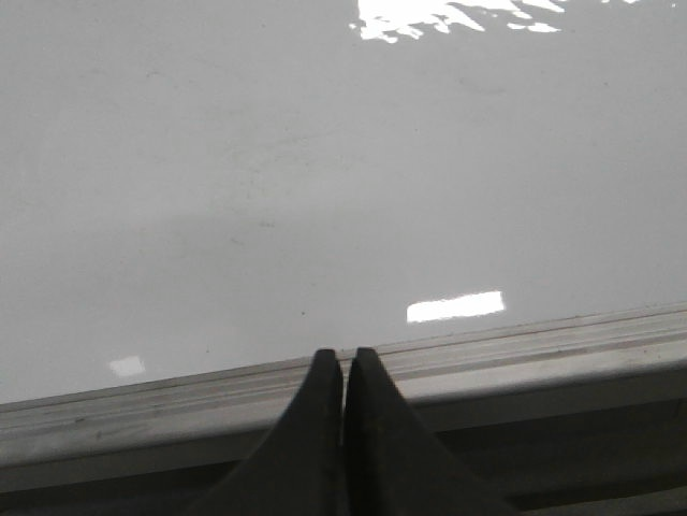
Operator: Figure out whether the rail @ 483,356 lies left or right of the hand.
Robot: right
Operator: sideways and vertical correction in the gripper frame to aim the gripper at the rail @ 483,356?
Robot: right: 4.7 centimetres, down: 2.6 centimetres
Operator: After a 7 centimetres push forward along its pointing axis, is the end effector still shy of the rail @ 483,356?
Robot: no
